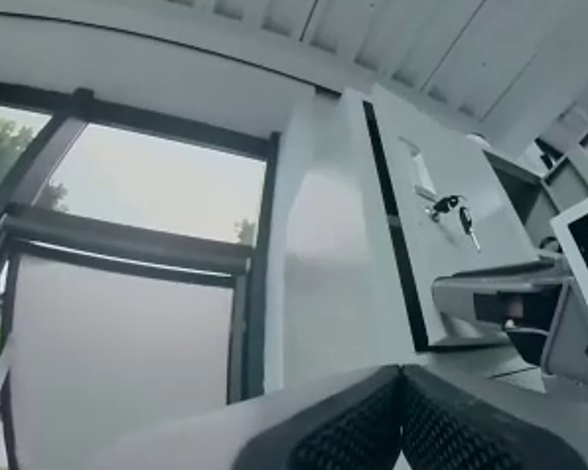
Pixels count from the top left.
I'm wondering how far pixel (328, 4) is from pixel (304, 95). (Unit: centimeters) Roughly 48.3 cm
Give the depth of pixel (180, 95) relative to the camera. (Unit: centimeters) Roughly 138.2 cm
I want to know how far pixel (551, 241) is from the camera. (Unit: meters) Roughly 0.544 m
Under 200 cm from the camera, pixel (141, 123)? Yep
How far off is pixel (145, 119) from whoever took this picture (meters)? Roughly 1.400 m
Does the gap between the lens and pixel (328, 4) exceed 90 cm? Yep
